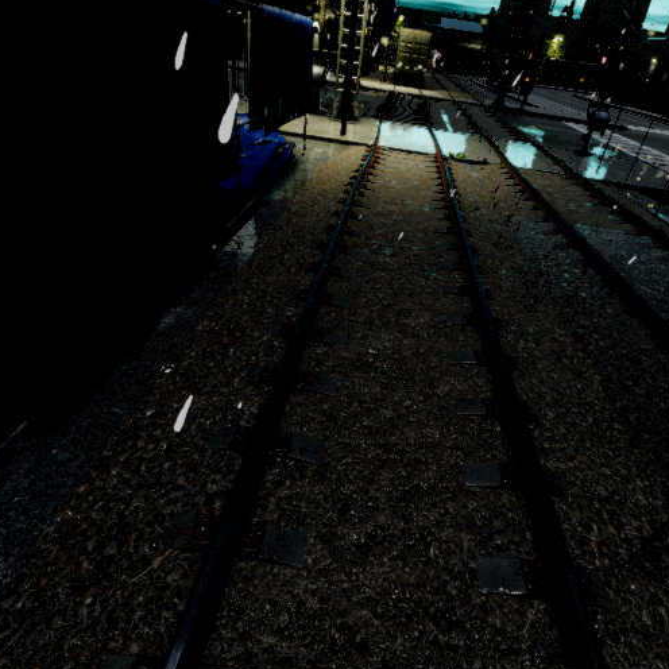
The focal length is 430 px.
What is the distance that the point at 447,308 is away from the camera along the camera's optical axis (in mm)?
5410

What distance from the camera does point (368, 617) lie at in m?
2.55

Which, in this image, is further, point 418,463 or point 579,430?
point 579,430

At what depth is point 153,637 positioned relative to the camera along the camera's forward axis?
2.41m

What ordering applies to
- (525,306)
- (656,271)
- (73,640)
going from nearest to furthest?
(73,640), (525,306), (656,271)

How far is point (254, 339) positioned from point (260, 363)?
0.44 m

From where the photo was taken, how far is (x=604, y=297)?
606 cm

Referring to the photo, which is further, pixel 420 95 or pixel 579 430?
pixel 420 95

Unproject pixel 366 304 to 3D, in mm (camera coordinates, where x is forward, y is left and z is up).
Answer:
(5326, -407, 392)

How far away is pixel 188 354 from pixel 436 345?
2.59m

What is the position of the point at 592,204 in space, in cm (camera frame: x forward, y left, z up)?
(1034, -663, 335)

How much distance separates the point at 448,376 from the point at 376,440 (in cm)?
116

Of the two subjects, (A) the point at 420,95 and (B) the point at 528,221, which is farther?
(A) the point at 420,95

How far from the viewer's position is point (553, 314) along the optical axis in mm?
5713

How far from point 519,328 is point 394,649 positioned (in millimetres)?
3811

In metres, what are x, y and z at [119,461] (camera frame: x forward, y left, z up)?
(3.38, 1.56, -0.92)

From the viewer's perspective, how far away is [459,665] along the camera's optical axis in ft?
7.80

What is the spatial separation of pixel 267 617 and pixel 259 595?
12 cm

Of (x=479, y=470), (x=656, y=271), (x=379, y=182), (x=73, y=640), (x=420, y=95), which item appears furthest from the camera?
(x=420, y=95)

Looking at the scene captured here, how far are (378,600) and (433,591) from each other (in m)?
0.35

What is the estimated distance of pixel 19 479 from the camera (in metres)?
3.30

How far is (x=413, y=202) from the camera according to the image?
8864 millimetres

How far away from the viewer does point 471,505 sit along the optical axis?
3.15 meters
